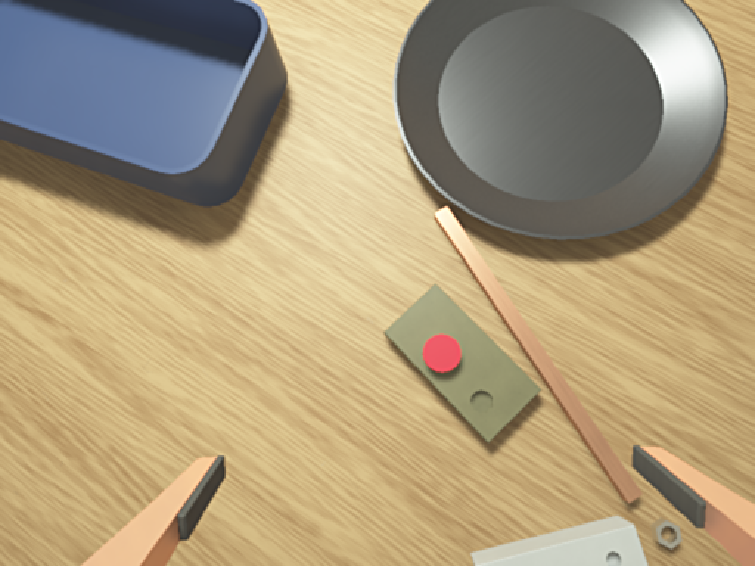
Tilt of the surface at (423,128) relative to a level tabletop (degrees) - 28°
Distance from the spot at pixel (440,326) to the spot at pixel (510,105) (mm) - 210 millimeters
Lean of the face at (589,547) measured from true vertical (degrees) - 90°
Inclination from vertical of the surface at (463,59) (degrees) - 90°
